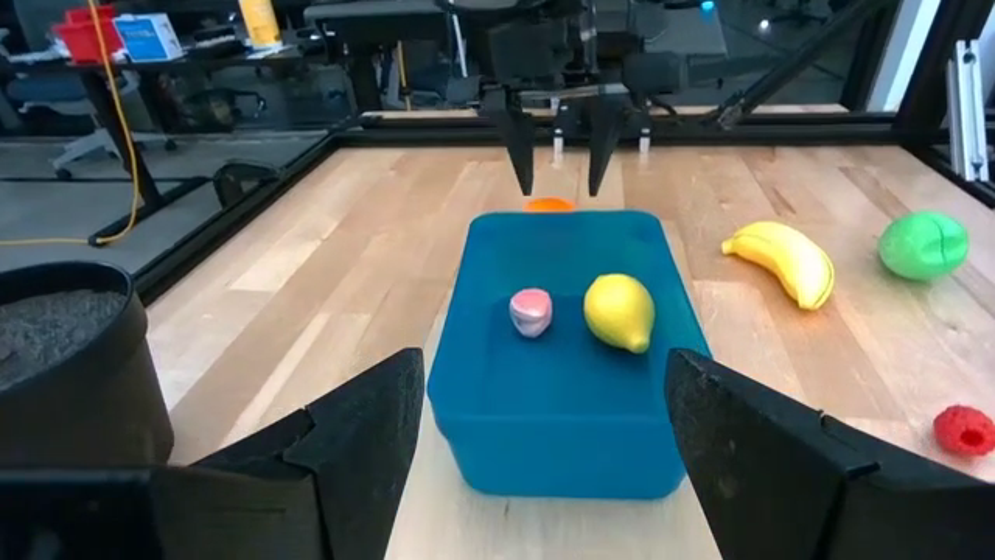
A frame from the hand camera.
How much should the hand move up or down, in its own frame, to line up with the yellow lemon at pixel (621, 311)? Down by 2.5 inches.
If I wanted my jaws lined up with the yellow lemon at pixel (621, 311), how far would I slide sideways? Right by 2.4 inches.
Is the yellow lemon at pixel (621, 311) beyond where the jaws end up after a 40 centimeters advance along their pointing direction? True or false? False.
